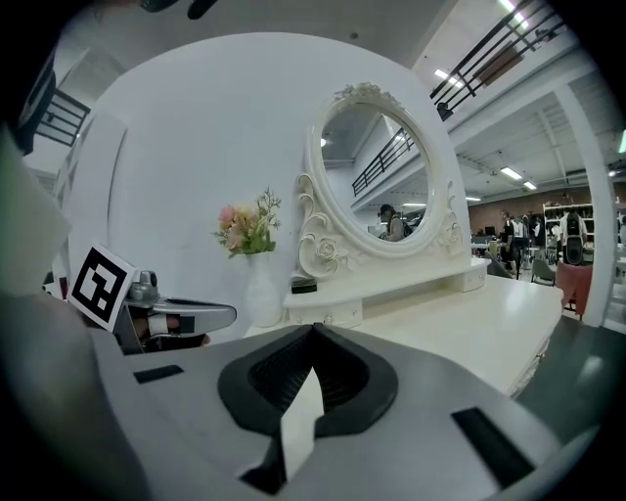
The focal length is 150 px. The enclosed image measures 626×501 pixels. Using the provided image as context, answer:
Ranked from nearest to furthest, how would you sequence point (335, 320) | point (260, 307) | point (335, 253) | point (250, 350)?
point (250, 350) → point (335, 320) → point (260, 307) → point (335, 253)

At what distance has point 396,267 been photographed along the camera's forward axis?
43.9 centimetres

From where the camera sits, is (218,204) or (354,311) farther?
(218,204)

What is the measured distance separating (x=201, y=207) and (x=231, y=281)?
27.3 centimetres

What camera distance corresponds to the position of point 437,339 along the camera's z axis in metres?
0.215

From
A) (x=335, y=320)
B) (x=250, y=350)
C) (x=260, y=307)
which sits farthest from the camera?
(x=260, y=307)

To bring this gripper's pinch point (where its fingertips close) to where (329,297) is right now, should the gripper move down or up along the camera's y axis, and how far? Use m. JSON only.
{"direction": "down", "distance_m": 0.049}

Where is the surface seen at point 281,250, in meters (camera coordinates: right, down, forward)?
(-0.102, 0.002, 0.458)

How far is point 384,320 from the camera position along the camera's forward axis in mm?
332

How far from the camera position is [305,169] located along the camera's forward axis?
1.384 feet

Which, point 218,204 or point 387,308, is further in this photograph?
point 218,204

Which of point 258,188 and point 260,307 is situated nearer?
point 260,307

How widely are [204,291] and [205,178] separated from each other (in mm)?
394

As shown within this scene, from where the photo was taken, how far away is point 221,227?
0.332m

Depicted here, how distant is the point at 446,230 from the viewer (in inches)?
17.54

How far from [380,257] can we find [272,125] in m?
0.588

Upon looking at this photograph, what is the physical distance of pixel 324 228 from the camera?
16.57 inches

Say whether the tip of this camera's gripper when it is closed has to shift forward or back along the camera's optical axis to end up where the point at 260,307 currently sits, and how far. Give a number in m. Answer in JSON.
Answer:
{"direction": "forward", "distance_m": 0.248}

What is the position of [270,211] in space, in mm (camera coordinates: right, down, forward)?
(-95, -85, 312)

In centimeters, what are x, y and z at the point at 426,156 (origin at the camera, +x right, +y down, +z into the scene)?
(46.4, -38.7, 45.7)

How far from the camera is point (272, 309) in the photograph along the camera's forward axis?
362mm

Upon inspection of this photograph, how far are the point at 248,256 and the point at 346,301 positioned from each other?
262 millimetres

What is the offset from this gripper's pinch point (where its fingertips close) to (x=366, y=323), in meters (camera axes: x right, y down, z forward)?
(0.137, 0.127, 0.226)

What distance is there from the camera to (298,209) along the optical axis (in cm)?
45.5

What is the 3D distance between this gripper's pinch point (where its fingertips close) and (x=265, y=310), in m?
0.295

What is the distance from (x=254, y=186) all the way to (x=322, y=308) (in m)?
0.415

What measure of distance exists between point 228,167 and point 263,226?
303 mm
